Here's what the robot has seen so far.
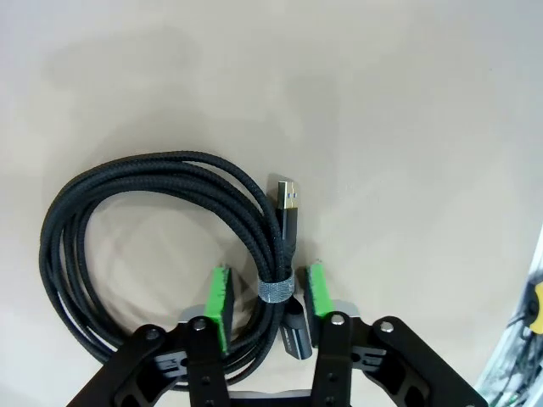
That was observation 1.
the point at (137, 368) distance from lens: 84 mm
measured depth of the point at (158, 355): 91 mm
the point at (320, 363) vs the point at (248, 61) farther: the point at (248, 61)
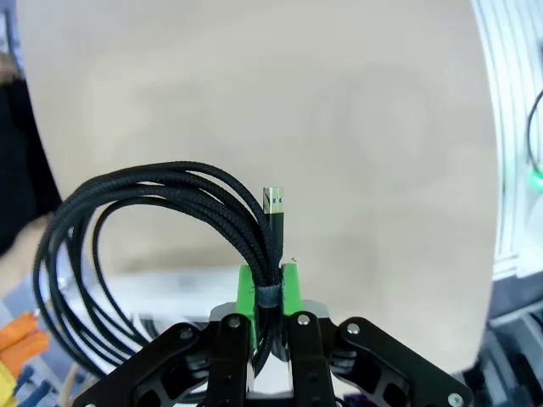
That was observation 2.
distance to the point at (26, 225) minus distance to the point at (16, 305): -1603 mm
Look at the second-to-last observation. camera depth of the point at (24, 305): 151 mm
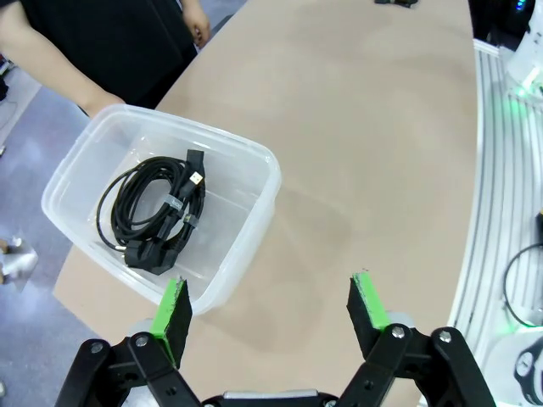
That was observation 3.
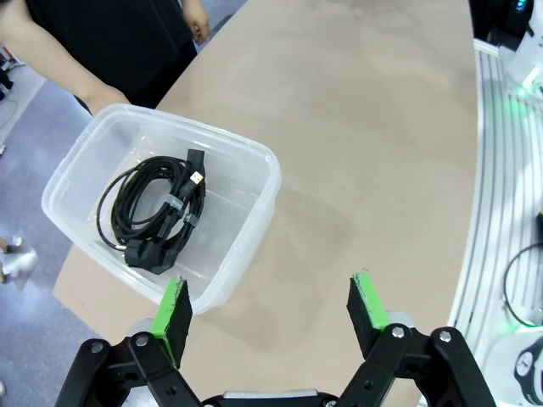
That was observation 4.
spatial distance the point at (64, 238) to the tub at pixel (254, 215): 1766 mm
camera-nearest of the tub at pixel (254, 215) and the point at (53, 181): the tub at pixel (254, 215)
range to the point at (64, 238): 1570 mm
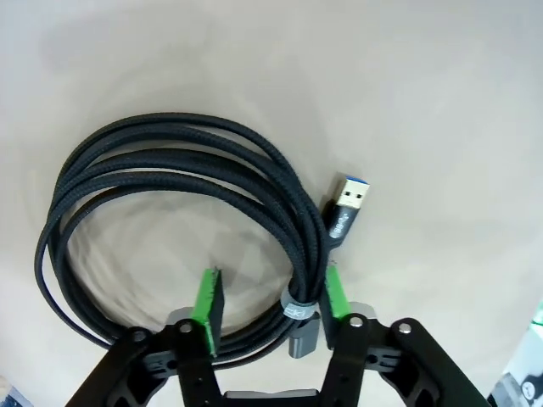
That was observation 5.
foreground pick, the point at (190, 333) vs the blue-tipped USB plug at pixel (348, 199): the point at (190, 333)
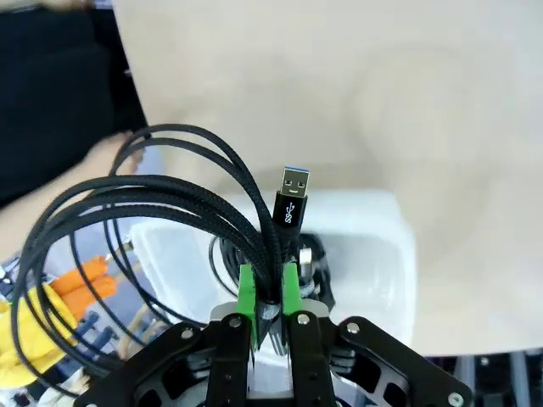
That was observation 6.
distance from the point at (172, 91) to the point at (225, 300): 337 mm
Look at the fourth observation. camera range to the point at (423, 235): 393 mm
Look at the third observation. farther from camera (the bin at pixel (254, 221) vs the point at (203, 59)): the point at (203, 59)
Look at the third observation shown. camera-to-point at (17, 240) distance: 1629 mm
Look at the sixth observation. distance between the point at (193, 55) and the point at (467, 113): 321 mm
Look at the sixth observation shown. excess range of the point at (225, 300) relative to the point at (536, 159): 259 mm
